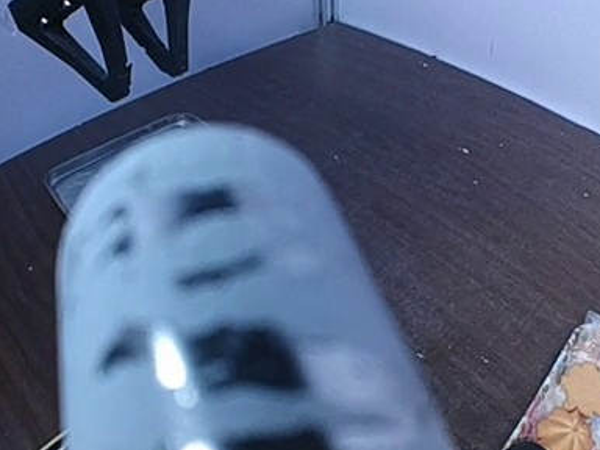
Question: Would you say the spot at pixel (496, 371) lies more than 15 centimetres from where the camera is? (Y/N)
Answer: Y

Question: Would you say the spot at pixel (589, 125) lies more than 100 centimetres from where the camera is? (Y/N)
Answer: N

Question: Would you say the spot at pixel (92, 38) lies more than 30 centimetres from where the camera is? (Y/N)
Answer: Y

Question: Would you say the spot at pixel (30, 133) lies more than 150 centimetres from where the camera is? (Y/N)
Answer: N

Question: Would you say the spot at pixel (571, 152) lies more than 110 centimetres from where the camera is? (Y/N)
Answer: N

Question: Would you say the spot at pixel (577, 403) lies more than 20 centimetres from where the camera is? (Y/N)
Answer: Y

